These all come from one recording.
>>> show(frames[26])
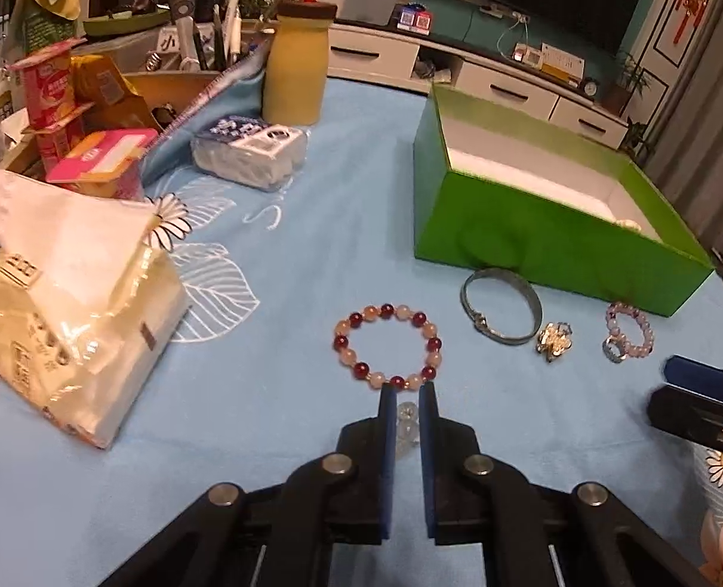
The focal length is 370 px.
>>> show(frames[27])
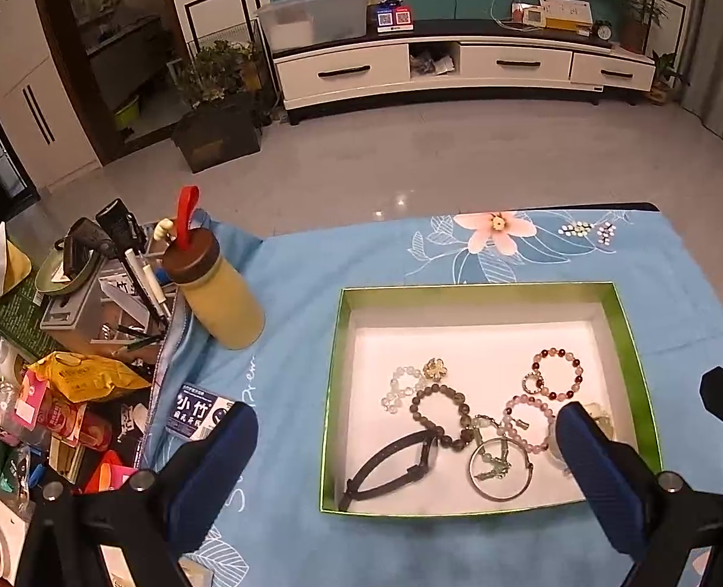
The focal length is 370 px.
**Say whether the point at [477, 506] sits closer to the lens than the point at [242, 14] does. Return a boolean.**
true

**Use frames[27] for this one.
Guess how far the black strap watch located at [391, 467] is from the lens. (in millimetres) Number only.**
307

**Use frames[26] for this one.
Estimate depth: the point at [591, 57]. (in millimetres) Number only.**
1629

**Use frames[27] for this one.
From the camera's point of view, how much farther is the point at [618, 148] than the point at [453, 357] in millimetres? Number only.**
938

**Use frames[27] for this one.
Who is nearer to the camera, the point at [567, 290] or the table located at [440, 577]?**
table located at [440, 577]

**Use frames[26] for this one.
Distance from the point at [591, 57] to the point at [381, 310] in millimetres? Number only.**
2513

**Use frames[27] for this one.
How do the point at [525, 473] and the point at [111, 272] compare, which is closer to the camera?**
point at [525, 473]

